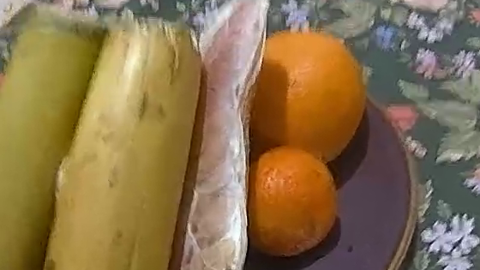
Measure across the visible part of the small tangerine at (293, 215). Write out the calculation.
Real span ≈ 3.7 cm
Opposite edges: (293, 147), (293, 256)
Span in the image = 256 − 147 = 109 px
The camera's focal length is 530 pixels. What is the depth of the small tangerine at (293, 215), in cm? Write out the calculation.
Distance = focal length × real span ÷ span in the image = 530 × 3.7 ÷ 109 = 18.0 cm
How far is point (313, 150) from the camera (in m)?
0.190
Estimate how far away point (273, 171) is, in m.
0.174
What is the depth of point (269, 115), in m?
0.188
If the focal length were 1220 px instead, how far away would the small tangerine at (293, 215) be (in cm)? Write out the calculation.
Distance = focal length × real span ÷ span in the image = 1220 × 3.7 ÷ 109 = 41.4 cm
